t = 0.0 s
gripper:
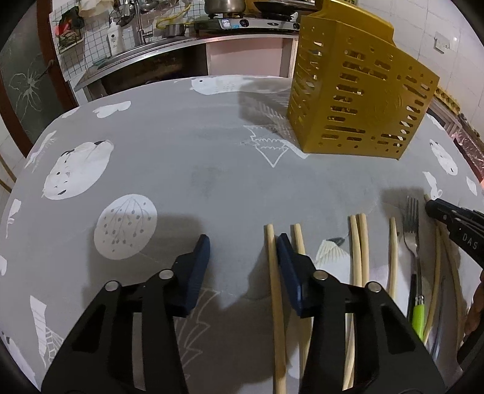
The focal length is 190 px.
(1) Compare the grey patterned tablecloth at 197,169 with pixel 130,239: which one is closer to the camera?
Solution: Of the grey patterned tablecloth at 197,169 and pixel 130,239, the shallower in depth is pixel 130,239.
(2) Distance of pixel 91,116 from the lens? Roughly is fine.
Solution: Looking through the camera, pixel 91,116 is about 222 millimeters away.
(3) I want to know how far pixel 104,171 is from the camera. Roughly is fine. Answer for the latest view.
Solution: Looking through the camera, pixel 104,171 is about 156 millimeters away.
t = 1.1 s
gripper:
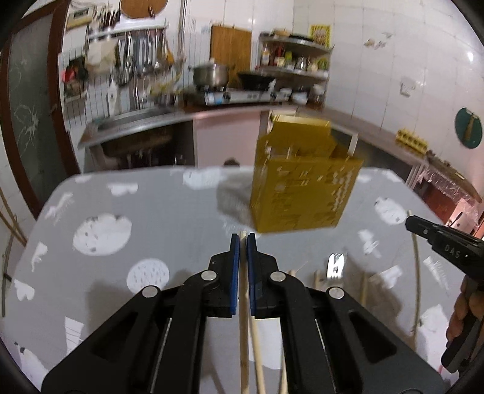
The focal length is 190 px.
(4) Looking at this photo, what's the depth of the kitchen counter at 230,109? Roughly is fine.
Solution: The camera depth at the kitchen counter at 230,109 is 1029 millimeters.
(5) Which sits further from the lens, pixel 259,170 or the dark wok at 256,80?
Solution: Between the dark wok at 256,80 and pixel 259,170, the object deeper in the scene is the dark wok at 256,80.
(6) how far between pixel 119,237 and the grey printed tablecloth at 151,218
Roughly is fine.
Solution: A string stretched from pixel 119,237 to the grey printed tablecloth at 151,218 would measure 66 millimeters.
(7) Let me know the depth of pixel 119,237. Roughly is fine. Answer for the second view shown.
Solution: From where the picture was taken, pixel 119,237 is about 251 millimeters away.
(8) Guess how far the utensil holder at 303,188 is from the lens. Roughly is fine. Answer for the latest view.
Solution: The utensil holder at 303,188 lies at roughly 250 millimeters from the camera.
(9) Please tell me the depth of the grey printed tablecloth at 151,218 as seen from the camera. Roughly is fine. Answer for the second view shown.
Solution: The grey printed tablecloth at 151,218 appears at a camera distance of 294 millimeters.
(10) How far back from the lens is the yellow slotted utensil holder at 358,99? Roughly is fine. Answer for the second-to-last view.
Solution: The camera sees the yellow slotted utensil holder at 358,99 at a depth of 125 millimeters.
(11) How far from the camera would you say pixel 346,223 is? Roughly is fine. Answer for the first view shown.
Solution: The z-distance from the camera to pixel 346,223 is 133 millimeters.
